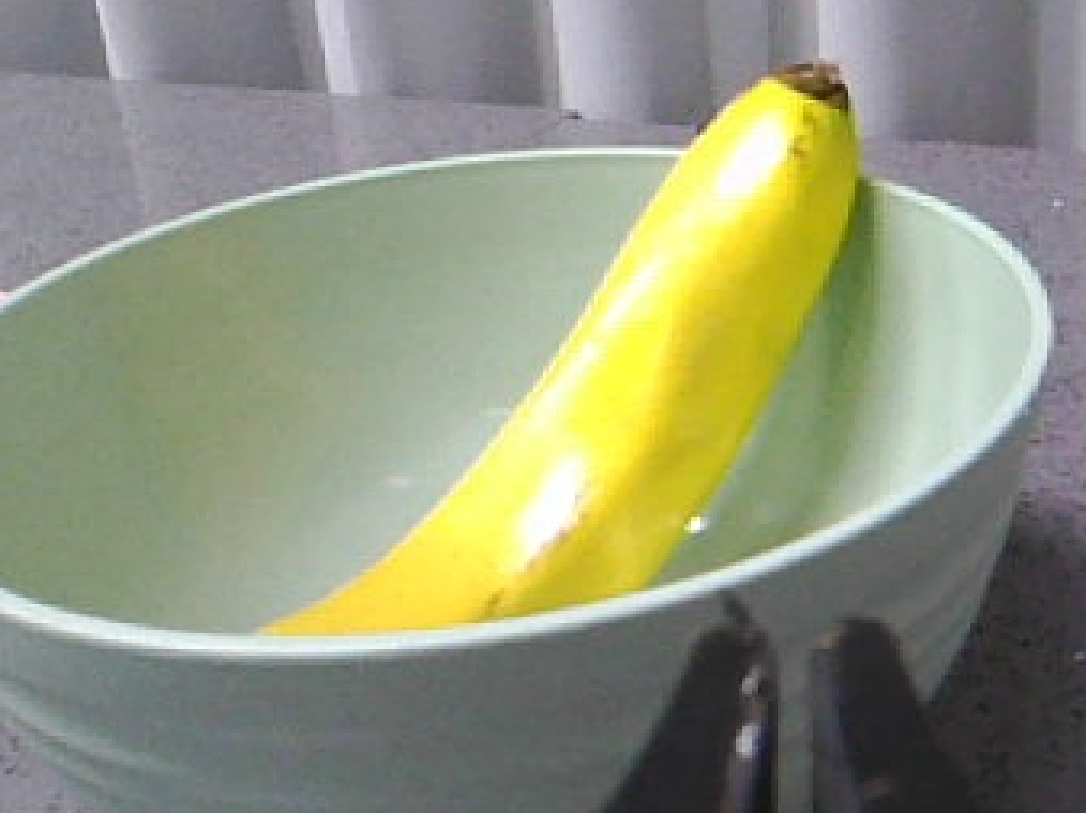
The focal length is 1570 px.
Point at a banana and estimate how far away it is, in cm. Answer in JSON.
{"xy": [615, 451], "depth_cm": 30.9}
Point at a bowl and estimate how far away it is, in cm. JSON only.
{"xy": [200, 419], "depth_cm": 33.5}
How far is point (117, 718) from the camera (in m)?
0.21
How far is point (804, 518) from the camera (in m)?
0.35
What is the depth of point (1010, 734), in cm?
31.9
